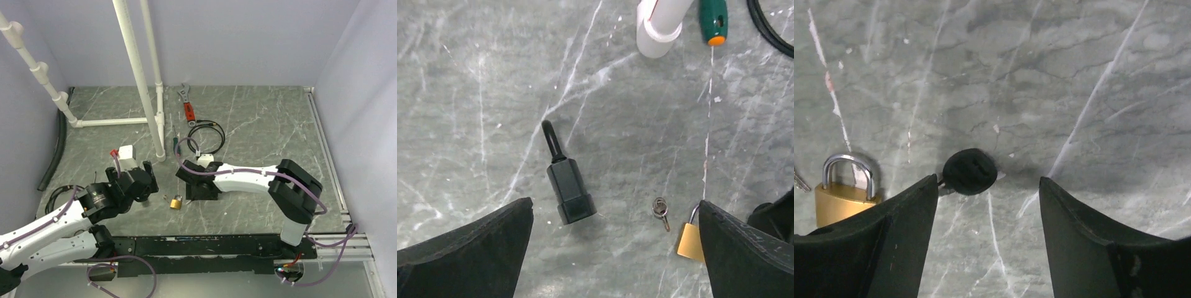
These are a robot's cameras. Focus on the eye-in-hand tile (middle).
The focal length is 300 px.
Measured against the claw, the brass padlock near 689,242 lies right.
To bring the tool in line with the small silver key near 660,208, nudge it right.
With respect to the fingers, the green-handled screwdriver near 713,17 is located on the right.
